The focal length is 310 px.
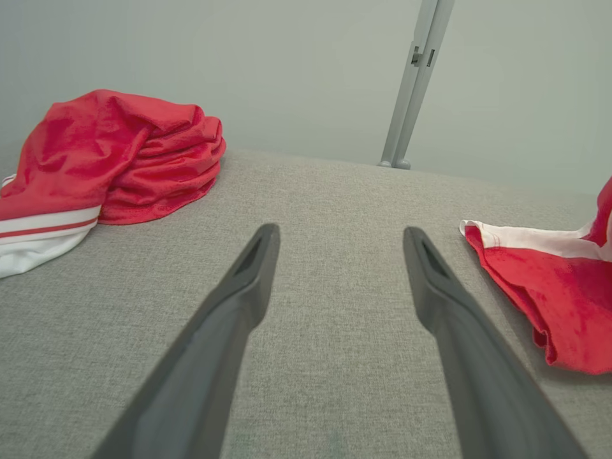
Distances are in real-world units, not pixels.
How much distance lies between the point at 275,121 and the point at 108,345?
1.918 ft

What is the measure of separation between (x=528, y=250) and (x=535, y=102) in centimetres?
62.8

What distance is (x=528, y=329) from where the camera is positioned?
0.712 ft

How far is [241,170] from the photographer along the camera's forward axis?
36.3 centimetres

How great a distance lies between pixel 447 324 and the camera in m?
0.069

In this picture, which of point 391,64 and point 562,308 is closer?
point 562,308

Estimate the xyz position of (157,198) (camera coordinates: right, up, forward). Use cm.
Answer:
(-12.4, 2.6, 27.2)

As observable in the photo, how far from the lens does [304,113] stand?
67.3cm

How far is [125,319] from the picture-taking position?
19.9 cm

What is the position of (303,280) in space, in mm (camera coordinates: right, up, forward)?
(-2, -38, 234)

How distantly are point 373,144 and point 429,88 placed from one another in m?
0.171

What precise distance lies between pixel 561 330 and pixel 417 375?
107 mm

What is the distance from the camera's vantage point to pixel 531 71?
632 mm

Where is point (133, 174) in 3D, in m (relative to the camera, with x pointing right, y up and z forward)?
(-0.141, 0.045, 0.264)

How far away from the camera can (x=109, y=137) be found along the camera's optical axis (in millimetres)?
270

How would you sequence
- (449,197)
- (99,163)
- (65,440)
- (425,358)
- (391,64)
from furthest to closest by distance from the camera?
1. (391,64)
2. (449,197)
3. (99,163)
4. (425,358)
5. (65,440)

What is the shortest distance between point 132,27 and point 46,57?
182 mm

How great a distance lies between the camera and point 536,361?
0.198 meters

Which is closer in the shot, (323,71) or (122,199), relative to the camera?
(122,199)

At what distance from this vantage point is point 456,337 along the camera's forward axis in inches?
2.55

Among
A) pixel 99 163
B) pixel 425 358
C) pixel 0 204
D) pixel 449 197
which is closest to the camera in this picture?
pixel 425 358

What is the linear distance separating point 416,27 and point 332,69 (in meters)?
0.182

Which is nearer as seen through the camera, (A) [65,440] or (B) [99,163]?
(A) [65,440]
